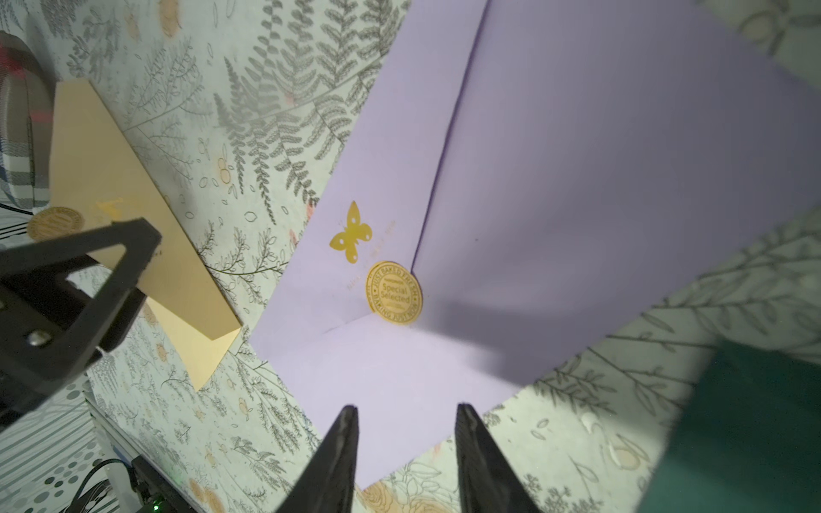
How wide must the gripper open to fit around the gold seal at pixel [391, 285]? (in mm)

27 mm

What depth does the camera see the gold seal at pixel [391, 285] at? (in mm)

122 mm

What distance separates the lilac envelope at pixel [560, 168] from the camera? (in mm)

83 mm

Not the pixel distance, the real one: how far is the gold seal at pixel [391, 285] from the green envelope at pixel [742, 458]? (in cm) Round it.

11 cm

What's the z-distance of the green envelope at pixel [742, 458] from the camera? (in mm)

76 mm

